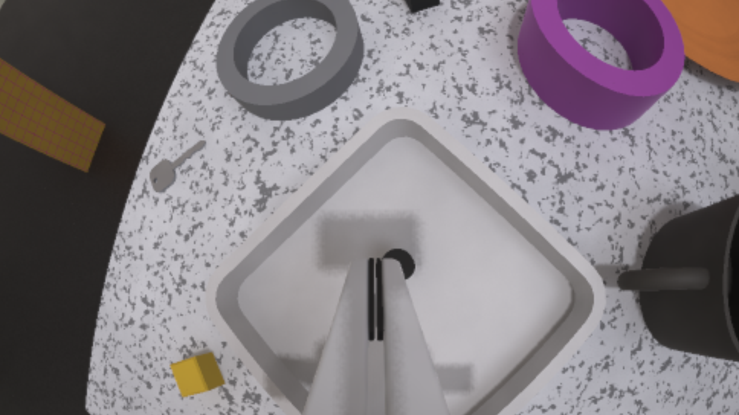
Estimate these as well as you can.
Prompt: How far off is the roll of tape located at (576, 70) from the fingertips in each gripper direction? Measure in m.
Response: 0.108 to the right, 0.064 up and 0.070 forward

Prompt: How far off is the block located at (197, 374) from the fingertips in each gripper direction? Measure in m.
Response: 0.101 to the left, 0.098 down and 0.001 forward

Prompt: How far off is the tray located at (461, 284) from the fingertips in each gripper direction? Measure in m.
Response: 0.049 to the right, 0.050 down and 0.039 forward

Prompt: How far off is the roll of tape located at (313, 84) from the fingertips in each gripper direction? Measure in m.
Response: 0.036 to the left, 0.041 up and 0.113 forward

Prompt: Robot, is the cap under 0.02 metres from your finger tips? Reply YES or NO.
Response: NO

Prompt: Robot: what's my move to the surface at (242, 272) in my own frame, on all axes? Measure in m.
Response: 0.075 to the left, 0.051 down and 0.047 forward

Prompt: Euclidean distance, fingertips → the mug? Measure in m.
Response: 0.156

